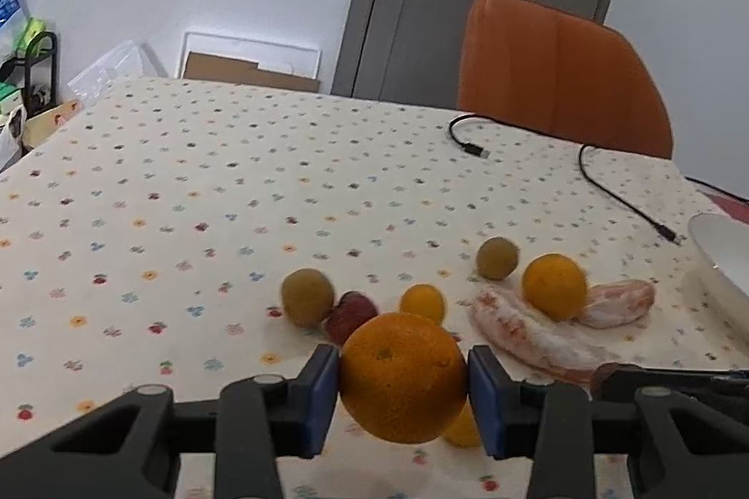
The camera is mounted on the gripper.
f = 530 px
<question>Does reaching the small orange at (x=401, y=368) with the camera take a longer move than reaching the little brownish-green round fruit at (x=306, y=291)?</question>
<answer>no</answer>
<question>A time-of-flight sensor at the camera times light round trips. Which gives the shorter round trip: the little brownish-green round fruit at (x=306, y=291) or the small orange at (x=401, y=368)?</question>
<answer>the small orange</answer>
